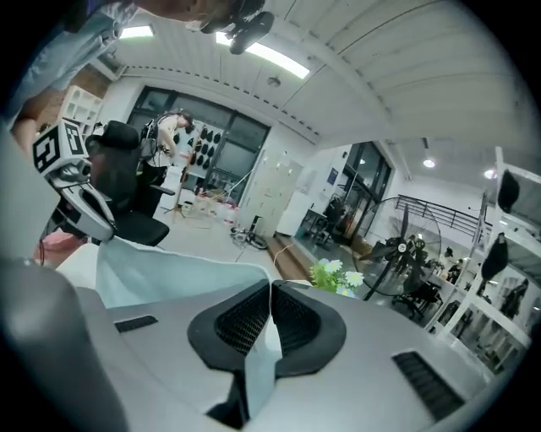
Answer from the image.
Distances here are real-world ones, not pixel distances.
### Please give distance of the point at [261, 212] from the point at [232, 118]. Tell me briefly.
Roughly 2.36 m in a straight line.

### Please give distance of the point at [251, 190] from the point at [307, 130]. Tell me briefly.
Roughly 2.07 m in a straight line.

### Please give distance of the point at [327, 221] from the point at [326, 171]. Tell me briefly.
Roughly 1.46 m in a straight line.

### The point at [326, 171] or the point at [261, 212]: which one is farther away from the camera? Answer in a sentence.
The point at [326, 171] is more distant.

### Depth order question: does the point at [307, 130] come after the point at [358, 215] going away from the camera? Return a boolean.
false

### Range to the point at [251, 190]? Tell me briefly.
Roughly 2.45 m.

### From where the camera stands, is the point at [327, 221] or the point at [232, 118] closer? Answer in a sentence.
The point at [232, 118] is in front.

